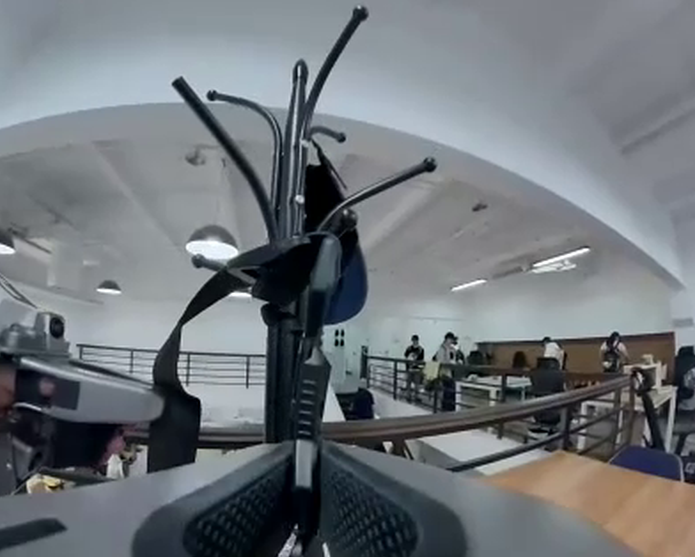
Query: Can you tell me whether the point at <346, 149> or the point at <513, 428> is closer to the camera? Return JSON.
Result: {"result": "point at <346, 149>"}
Query: Where along the depth axis is the point at <119, 117>, counting from the camera (meters)? Return JSON.
Result: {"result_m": 0.77}
Query: From the camera's point of view, which is nearer: the point at <515, 162> or the point at <249, 110>? Return JSON.
Result: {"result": "point at <249, 110>"}
Query: what depth is the point at <518, 192> at
In meters, please. Return JSON.
Result: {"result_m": 1.43}
Query: Looking at this photo, what's the depth of the point at <509, 437> (meters)? Return JSON.
Result: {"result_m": 2.69}
Query: For the log: distance between the point at <119, 117> and the point at <515, 162> (meters)? Return JSON.
Result: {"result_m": 1.83}
Query: How much is the distance from the point at <518, 192> to the point at <346, 149> (meters)? Return JSON.
Result: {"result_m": 1.02}
